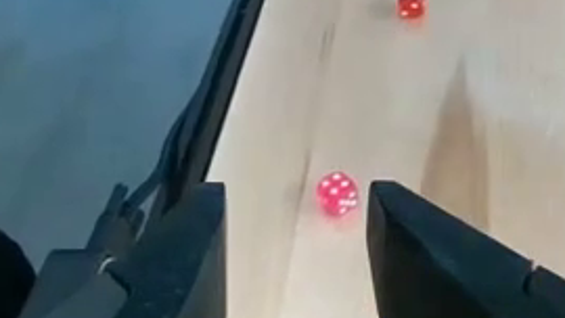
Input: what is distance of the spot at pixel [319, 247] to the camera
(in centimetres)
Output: The spot at pixel [319, 247] sits about 30 centimetres away.
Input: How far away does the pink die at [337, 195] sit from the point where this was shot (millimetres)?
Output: Its depth is about 306 millimetres.
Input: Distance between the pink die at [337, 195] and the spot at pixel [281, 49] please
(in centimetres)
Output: About 12 centimetres, straight-line.
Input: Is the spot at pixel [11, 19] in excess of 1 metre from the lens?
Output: Yes
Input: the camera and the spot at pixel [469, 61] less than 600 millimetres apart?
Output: Yes
